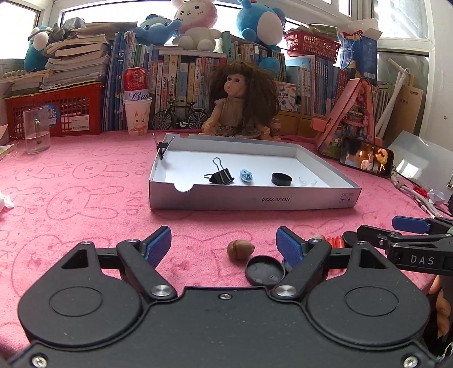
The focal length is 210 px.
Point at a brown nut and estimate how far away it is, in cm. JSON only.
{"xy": [239, 249], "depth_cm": 17.1}
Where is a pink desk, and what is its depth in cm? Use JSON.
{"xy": [85, 203], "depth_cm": 21.6}
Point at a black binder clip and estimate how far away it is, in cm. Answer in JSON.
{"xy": [222, 176], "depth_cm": 30.4}
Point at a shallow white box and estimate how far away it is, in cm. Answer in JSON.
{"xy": [249, 198], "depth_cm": 24.2}
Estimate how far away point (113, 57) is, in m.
0.459
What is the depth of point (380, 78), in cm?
78.4
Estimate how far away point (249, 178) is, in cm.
31.7
